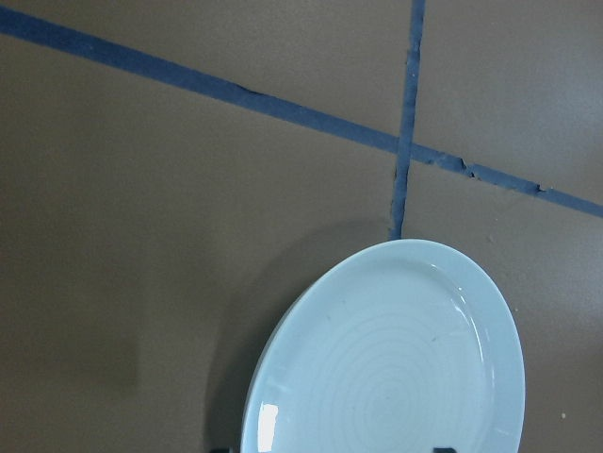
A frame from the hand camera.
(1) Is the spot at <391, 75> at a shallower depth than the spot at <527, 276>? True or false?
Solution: True
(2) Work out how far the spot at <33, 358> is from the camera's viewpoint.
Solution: About 16.4cm
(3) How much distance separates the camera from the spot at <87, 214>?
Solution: About 17.3cm
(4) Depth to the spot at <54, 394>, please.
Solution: About 16.7cm
